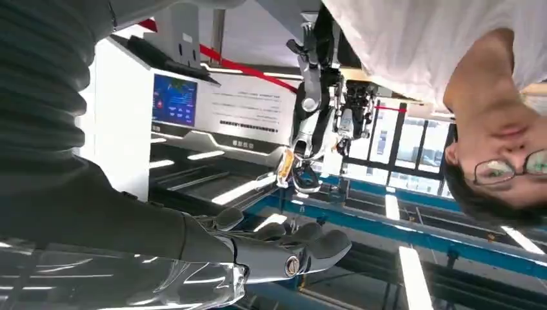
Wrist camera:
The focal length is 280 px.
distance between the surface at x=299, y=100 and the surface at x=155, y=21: 3.1 ft
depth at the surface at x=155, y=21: 4.0 ft
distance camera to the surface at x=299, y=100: 5.9 ft
